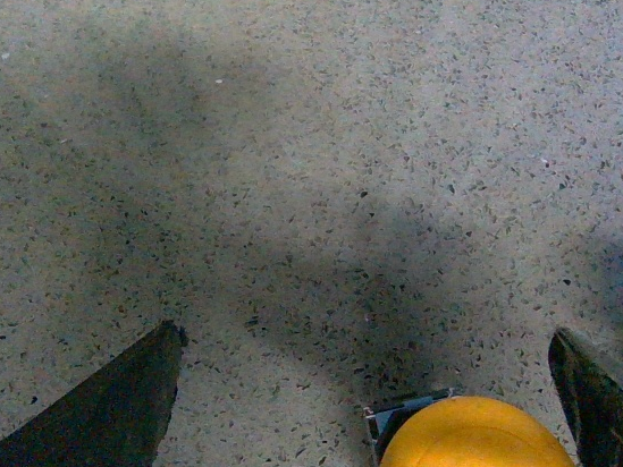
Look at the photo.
quick check: the grey speckled stone-look table located at (320, 135) or the yellow button located at (479, 453) closer to cam?
Answer: yellow button
If I drew a straight line from the grey speckled stone-look table located at (320, 135) to the yellow button located at (479, 453), how long would it be? (Unit: inches) Roughly is fine.
Answer: 6
please estimate depth for pixel (594, 276)
(Unit: inches) Roughly is fine.
Answer: 6
Please report the distance between the lens and pixel (336, 299). (Unit: inches) Roughly is fine.
Answer: 6
Please tell me the depth of pixel (308, 104) as seen from the camera. (Unit: inches) Roughly is fine.
Answer: 8
Order pixel (7, 213) and pixel (297, 331) by distance to the camera: which is closest?
Answer: pixel (297, 331)
Need depth of pixel (546, 172) from the camera. (Unit: inches) Roughly is fine.
Answer: 7
Determine the distance from pixel (336, 299) to pixel (572, 111). (Unit: inches) Roughly is fine.
Answer: 5
